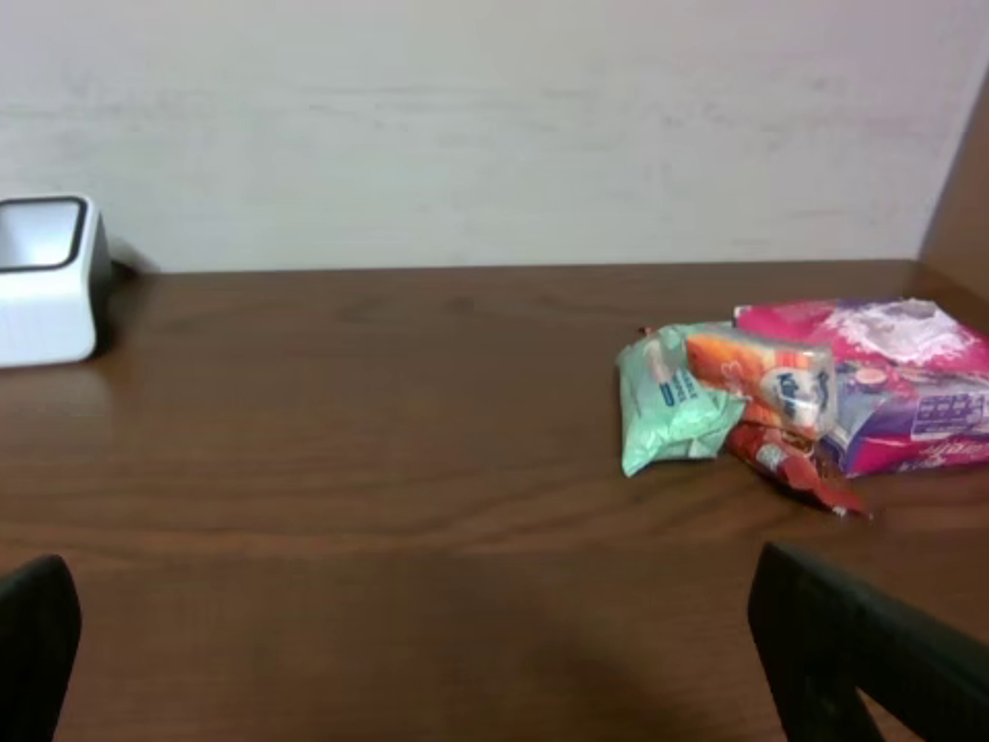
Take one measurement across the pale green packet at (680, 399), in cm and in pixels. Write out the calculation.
True span: about 6.2 cm
Edges: (620, 402), (733, 397)
Apparent span = sqrt((733 - 620)^2 + (402 - 397)^2) = 113 px
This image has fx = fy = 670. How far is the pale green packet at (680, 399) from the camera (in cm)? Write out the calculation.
Distance = focal length * true span / apparent span = 670 * 6.2 / 113 = 36.8 cm
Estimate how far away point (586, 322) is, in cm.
53.2
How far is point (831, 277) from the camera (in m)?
0.616
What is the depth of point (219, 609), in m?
0.295
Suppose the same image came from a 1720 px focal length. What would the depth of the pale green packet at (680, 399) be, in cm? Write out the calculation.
Distance = focal length * true span / apparent span = 1720 * 6.2 / 113 = 94.4 cm
